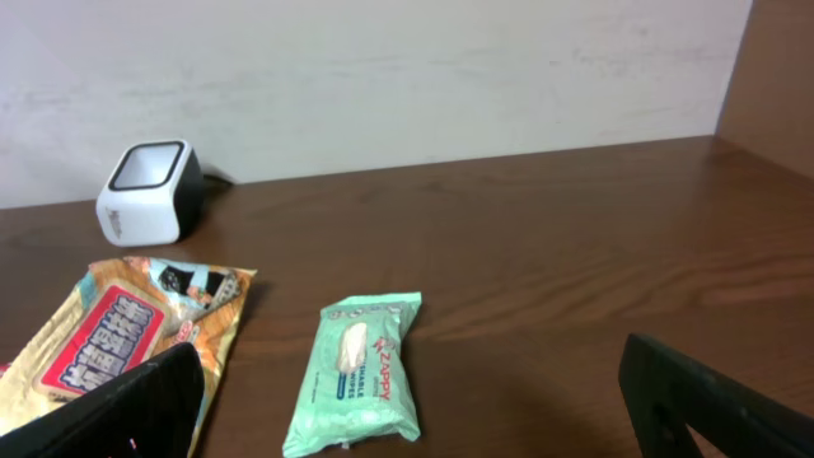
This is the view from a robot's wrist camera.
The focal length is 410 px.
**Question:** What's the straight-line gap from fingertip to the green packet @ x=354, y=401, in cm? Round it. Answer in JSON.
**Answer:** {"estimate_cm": 17}

